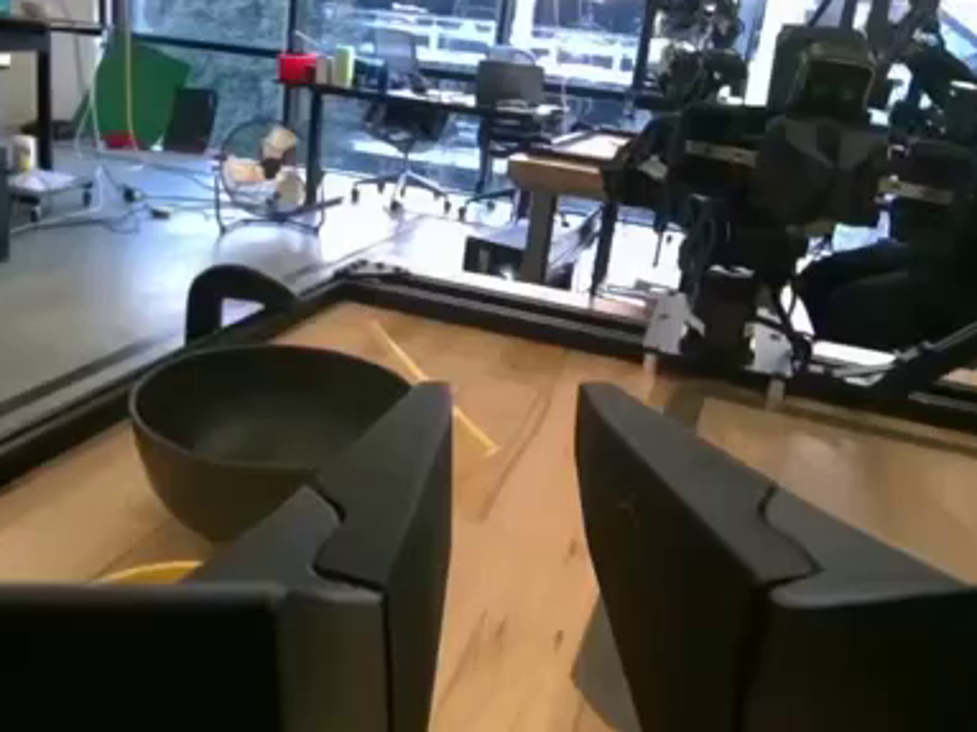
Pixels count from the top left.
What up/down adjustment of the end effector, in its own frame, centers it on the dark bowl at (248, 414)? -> Down by 7.6 inches.
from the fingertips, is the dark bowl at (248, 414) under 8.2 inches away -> No.
